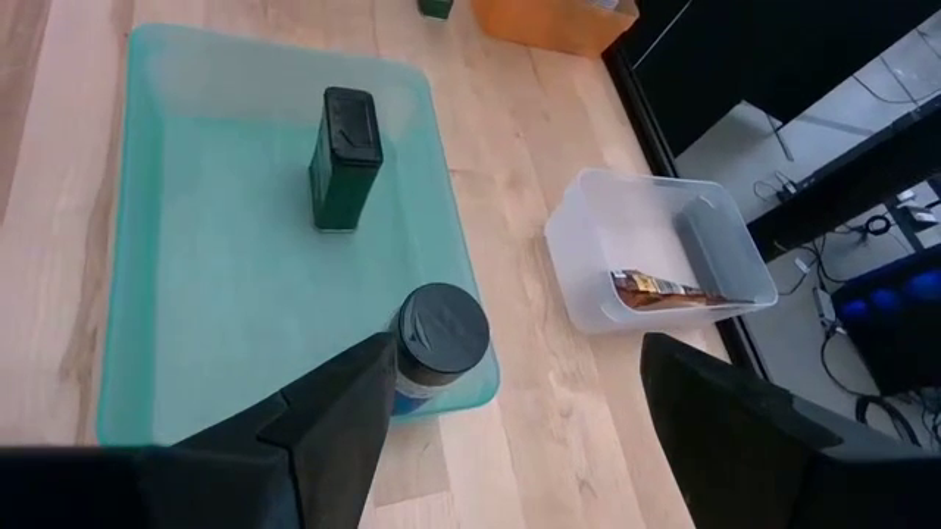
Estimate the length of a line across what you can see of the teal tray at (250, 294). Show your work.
Real span ≈ 18.5 cm
Edge pixels: (116, 233), (470, 263)
Span in pixels = sqrt((470 - 116)^2 + (263 - 233)^2) = 355 px
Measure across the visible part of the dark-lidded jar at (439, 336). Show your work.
Real span ≈ 4.9 cm
Edge pixels: (438, 283), (441, 389)
Span in pixels = sqrt((441 - 438)^2 + (389 - 283)^2) = 106 px
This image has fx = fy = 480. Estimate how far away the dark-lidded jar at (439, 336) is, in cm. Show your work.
Distance from the camera = focal length * real span / span in pixels = 480 * 4.9 / 106 = 22.2 cm
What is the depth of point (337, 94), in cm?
29.2
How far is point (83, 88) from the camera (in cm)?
31.6
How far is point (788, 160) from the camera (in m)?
2.58
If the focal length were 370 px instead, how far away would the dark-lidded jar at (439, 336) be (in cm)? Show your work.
Distance from the camera = focal length * real span / span in pixels = 370 * 4.9 / 106 = 17.1 cm
